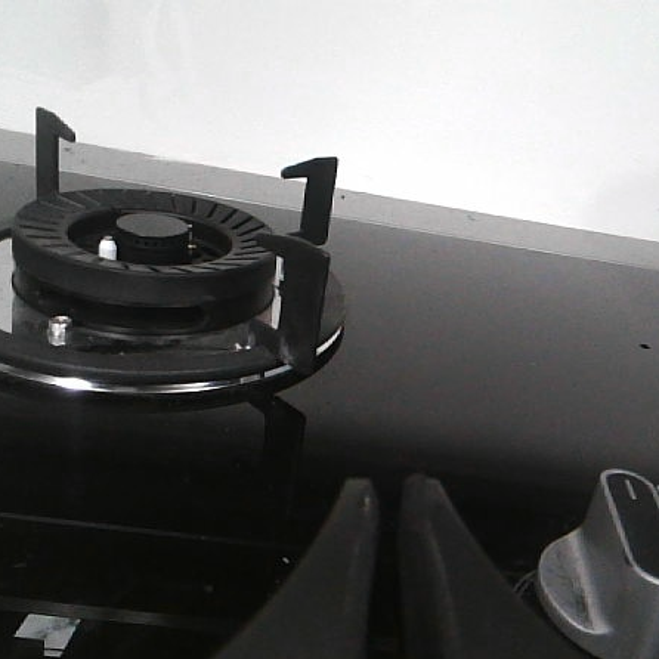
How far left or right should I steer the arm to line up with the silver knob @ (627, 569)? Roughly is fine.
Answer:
0.06 metres to the right
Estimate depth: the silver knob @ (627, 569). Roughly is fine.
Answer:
0.18 metres
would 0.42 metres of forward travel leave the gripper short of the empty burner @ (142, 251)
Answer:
nope
